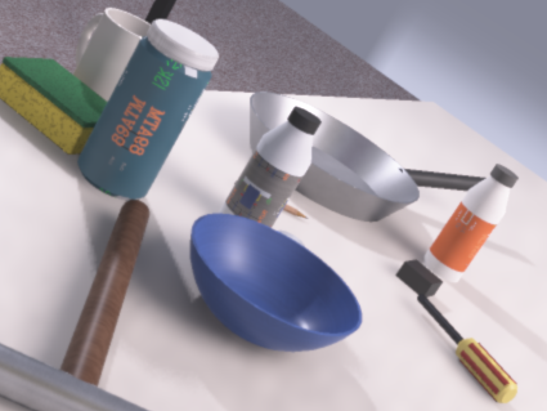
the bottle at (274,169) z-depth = 91.4 centimetres.
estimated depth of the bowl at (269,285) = 85.0 centimetres.
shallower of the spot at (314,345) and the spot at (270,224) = The spot at (314,345).
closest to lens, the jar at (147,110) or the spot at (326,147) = The jar at (147,110).
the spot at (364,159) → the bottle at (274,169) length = 40.4 centimetres.
